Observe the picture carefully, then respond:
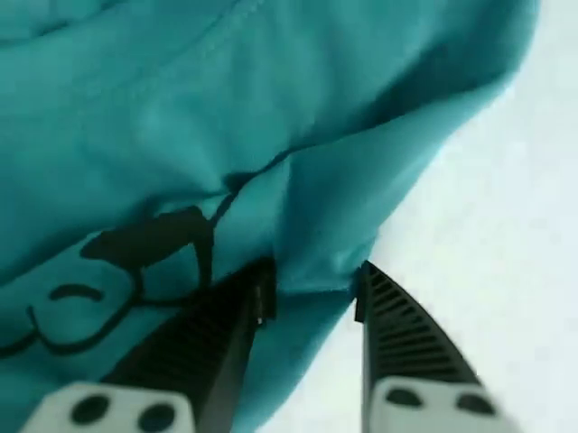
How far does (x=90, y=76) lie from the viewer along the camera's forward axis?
0.368 feet

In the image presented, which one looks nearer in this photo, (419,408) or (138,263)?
(419,408)

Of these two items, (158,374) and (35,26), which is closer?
(158,374)

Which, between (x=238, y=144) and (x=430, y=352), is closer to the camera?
(x=430, y=352)

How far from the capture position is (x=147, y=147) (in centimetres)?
11.6

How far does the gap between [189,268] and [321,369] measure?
0.190 feet

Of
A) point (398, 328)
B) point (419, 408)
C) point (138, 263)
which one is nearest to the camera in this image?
point (419, 408)

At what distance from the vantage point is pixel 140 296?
127 millimetres

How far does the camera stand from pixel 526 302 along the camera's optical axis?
147mm

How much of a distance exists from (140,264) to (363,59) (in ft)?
0.300

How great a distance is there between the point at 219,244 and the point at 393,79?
0.074m

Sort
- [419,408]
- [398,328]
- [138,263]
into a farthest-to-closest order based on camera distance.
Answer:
1. [138,263]
2. [398,328]
3. [419,408]

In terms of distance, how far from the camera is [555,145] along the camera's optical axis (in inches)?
5.34

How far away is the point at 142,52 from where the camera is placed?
0.373 feet

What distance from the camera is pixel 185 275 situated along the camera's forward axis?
12.8 centimetres

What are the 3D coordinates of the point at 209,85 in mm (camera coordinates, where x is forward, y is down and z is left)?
(119, -38, 25)

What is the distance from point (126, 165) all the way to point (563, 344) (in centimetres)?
16.4

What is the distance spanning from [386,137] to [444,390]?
7.1cm

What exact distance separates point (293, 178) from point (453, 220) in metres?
0.057

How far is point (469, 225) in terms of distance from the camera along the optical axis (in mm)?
139

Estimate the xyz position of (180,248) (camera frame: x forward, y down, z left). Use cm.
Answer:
(12.5, 1.0, 3.6)

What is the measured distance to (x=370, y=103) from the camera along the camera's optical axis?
128 mm

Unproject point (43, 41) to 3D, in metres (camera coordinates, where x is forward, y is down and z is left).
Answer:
(0.106, -0.046, 0.066)
